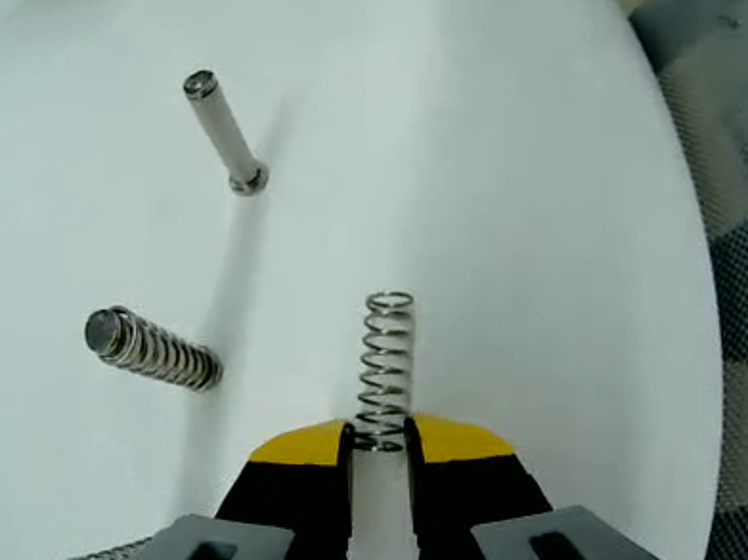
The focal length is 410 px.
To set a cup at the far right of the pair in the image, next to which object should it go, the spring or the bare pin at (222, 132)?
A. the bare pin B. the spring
B
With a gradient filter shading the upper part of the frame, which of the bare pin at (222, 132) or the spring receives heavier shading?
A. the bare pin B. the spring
A
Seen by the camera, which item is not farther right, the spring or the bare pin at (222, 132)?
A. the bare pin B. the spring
A
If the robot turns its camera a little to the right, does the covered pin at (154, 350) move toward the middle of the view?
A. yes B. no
B
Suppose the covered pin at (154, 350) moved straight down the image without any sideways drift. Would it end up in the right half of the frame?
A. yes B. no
B
